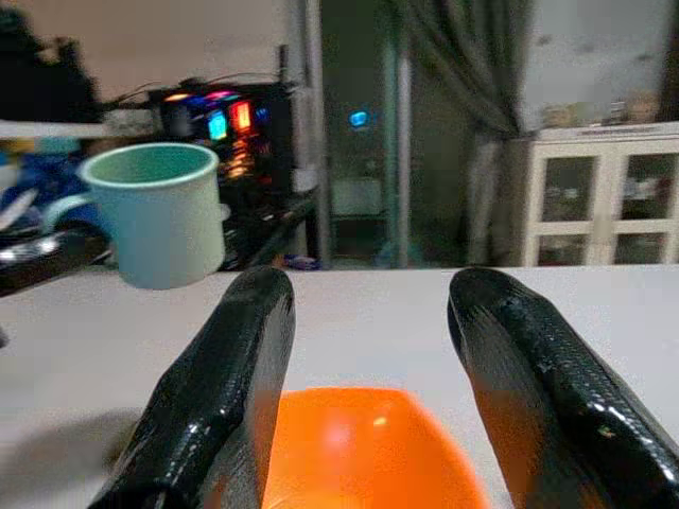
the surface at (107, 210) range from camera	25.3 cm.
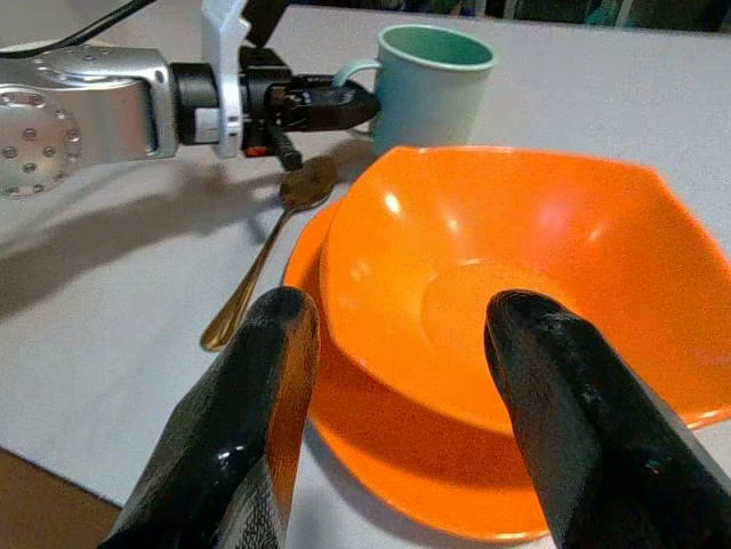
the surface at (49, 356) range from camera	24.0 cm.
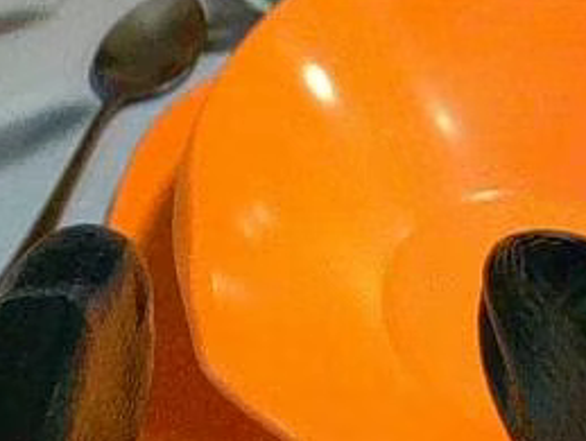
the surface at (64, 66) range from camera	33.6 cm.
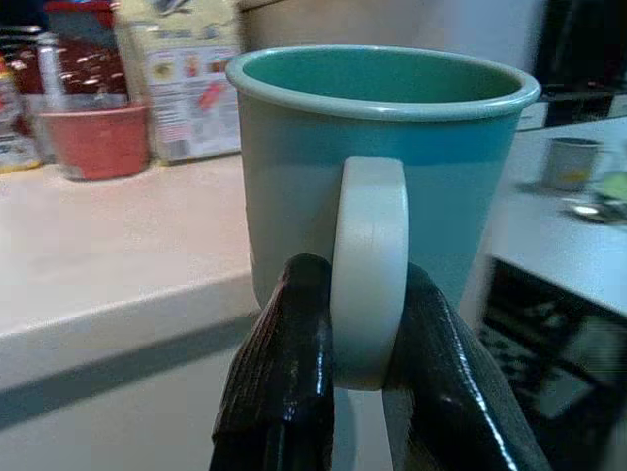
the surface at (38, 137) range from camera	51.8 cm.
